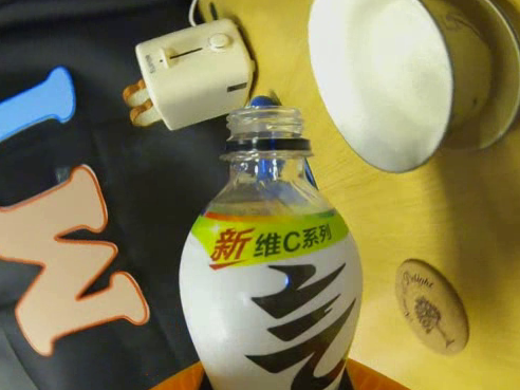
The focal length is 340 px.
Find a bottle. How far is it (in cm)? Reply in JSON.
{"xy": [270, 266], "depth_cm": 8.0}
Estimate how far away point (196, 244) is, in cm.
9.0
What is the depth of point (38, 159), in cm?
58.8
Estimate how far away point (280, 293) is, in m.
0.080
